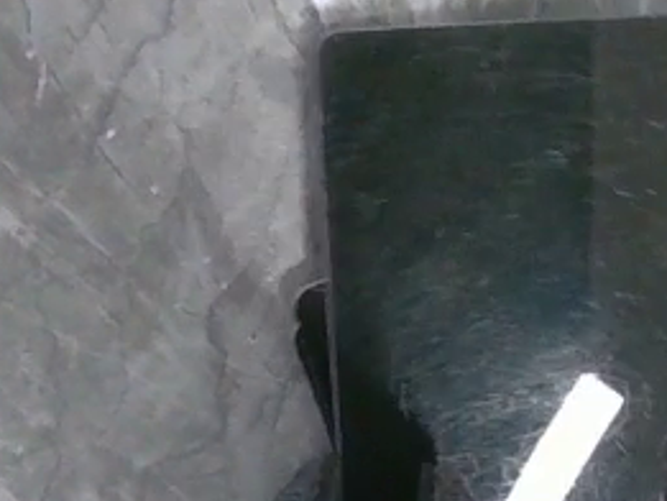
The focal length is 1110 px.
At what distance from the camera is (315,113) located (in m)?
0.138

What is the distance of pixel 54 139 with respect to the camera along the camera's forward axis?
12.8 centimetres

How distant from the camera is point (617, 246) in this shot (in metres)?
0.145

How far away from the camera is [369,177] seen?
0.136 meters

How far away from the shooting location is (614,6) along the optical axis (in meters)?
0.148

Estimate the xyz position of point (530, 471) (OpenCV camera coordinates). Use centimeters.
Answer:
(2.8, 3.1, 15.1)

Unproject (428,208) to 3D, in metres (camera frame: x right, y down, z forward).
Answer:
(0.012, -0.005, 0.138)

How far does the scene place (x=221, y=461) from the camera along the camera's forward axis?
0.146 metres

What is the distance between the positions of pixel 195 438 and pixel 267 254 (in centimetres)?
2.6

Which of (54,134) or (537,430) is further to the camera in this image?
(537,430)

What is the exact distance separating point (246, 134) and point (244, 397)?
34 mm

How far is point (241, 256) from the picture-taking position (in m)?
0.140

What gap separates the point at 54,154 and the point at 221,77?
0.068 ft

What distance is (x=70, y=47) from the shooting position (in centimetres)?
12.6

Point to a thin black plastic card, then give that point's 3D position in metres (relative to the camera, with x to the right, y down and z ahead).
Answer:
[512, 221], at (0.023, -0.004, 0.140)
